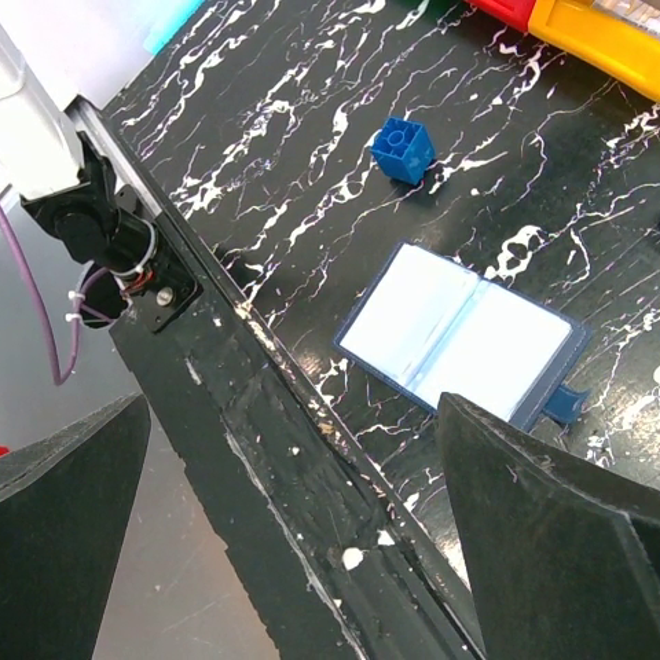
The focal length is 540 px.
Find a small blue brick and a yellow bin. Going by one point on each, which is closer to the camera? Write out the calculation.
Small blue brick: pixel (403, 151), depth ≈ 41.9 cm
Yellow bin: pixel (655, 68), depth ≈ 34.1 cm
Comparison: 34.1 < 41.9
Closer: yellow bin
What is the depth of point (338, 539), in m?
0.39
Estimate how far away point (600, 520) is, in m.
0.07
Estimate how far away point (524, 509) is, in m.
0.09
